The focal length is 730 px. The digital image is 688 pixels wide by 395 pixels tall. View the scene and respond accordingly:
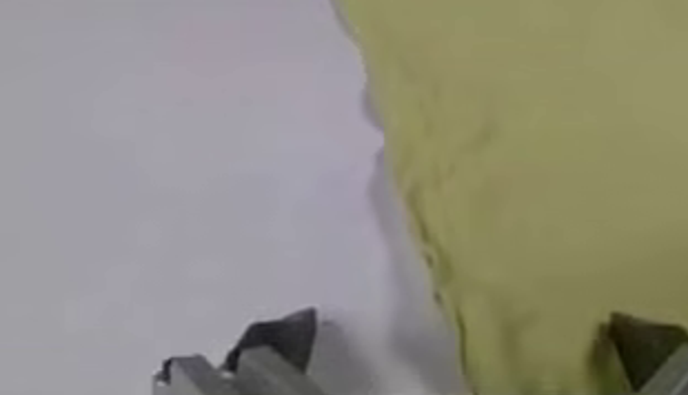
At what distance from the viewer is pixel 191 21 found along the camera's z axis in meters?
0.429

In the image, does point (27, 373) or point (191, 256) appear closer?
point (27, 373)

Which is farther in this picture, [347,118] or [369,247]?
[347,118]

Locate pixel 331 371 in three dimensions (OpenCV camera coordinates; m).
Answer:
(-0.003, 0.052, 0.223)

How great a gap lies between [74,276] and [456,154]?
0.501ft

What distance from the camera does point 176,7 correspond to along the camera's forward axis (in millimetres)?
443

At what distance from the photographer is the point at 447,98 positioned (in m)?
0.343

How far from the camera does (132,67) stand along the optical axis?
0.386 m

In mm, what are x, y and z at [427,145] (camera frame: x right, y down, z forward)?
(36, -23, 313)

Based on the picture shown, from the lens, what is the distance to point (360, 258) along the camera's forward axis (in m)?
0.263

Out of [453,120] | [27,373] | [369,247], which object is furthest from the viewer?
[453,120]

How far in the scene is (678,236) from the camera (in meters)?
0.261

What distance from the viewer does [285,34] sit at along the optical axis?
41.3 centimetres

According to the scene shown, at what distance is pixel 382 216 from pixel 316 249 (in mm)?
30

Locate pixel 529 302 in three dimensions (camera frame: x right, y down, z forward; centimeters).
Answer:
(6.2, 3.5, 23.9)

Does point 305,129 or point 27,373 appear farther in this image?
point 305,129

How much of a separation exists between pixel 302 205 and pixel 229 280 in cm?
4.7

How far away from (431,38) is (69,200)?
0.200m

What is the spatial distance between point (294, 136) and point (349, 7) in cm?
13.1

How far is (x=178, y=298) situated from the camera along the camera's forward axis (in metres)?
0.251

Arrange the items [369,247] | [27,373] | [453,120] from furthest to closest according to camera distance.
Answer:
[453,120], [369,247], [27,373]

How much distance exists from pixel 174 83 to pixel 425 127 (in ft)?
0.432

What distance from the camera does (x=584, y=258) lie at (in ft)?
0.834
